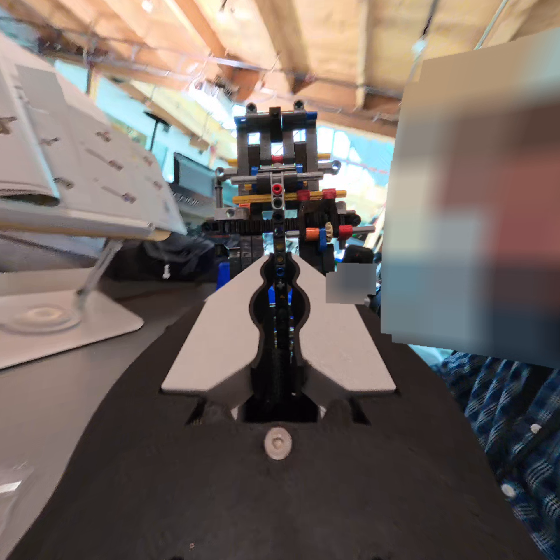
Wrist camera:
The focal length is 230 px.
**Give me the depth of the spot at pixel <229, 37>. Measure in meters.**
3.642 metres

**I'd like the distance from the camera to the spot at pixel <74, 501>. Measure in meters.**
0.045 metres

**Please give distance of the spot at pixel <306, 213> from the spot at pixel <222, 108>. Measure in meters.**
5.288 metres

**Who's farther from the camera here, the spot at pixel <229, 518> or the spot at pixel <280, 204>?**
The spot at pixel <280, 204>

